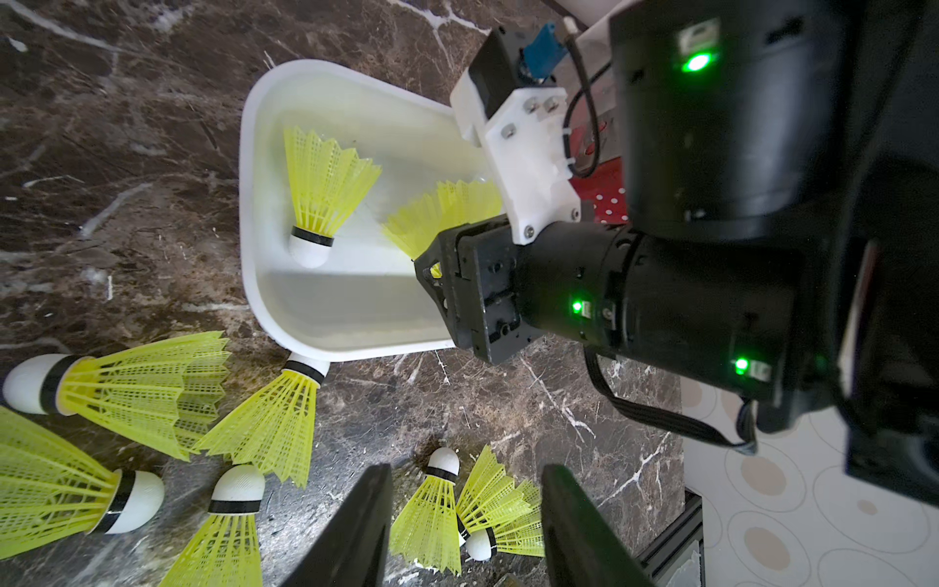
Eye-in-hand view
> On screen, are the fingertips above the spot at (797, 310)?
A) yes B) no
B
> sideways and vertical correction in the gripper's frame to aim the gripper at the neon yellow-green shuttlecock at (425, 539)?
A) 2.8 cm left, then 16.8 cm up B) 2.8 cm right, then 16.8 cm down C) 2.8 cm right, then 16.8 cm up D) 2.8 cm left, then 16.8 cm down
D
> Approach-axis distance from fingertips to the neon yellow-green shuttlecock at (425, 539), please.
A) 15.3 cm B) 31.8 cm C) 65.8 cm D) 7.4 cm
D
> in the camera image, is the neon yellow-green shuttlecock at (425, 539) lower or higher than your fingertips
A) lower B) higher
A
